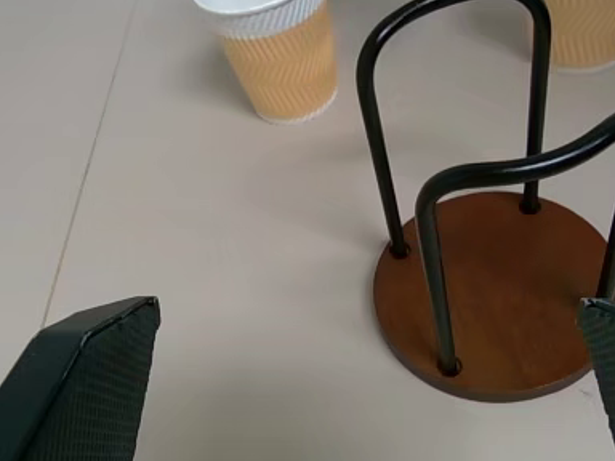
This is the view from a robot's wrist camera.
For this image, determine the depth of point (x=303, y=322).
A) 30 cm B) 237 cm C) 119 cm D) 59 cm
A
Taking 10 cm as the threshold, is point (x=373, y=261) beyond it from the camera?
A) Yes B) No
A
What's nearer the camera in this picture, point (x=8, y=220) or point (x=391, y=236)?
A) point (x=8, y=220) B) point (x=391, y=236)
B
